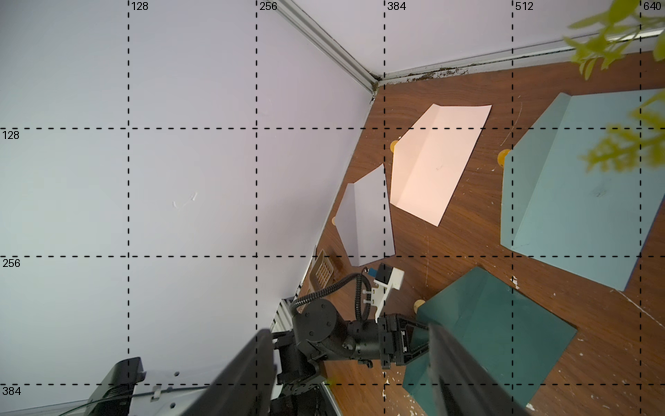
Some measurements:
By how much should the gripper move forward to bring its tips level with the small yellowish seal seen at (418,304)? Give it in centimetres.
The small yellowish seal seen at (418,304) is 25 cm ahead.
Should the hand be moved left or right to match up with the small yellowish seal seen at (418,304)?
Easy: right.
